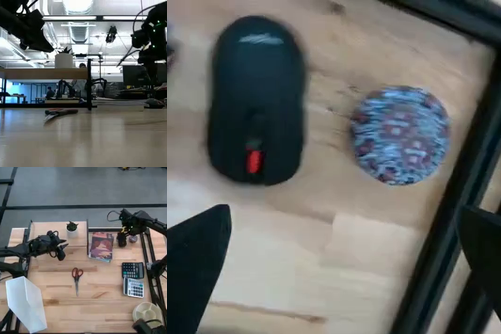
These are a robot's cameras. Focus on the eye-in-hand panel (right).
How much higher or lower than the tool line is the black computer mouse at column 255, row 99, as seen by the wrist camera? Up by 3.2 centimetres
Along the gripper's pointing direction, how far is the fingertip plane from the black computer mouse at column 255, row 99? 8.2 centimetres
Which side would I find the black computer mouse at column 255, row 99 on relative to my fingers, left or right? Left
